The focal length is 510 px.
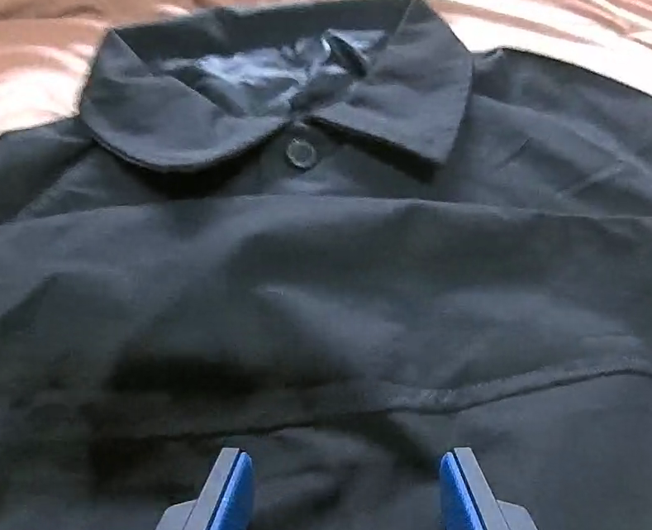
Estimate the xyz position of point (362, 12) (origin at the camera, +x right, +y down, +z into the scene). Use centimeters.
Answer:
(2.0, -14.5, 26.6)

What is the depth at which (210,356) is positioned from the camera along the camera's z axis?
14.4cm

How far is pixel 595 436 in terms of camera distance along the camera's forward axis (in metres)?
0.136

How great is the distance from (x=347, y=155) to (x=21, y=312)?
13.8 cm

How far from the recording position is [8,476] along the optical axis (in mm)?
121

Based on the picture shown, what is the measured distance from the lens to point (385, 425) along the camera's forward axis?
0.456 feet

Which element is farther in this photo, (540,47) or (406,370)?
(540,47)

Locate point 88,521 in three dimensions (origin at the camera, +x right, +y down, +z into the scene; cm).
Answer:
(-6.7, 6.9, 11.8)

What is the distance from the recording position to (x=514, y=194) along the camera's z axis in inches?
7.79

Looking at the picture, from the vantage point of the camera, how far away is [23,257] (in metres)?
0.162

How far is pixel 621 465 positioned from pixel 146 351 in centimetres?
15.0

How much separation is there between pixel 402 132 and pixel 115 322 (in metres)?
0.133

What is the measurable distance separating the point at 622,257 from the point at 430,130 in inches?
3.72

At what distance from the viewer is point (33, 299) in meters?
0.146

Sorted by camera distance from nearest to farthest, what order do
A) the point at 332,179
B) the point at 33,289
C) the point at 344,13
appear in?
the point at 33,289
the point at 332,179
the point at 344,13

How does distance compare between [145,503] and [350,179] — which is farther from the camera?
[350,179]

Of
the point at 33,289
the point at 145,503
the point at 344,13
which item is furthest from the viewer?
the point at 344,13

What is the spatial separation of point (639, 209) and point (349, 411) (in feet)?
0.518

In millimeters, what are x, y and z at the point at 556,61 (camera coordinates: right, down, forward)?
(132, -123, 260)

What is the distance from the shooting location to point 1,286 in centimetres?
15.3

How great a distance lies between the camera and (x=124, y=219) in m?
0.171

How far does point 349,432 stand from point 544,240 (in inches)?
4.21

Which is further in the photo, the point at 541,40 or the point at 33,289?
the point at 541,40
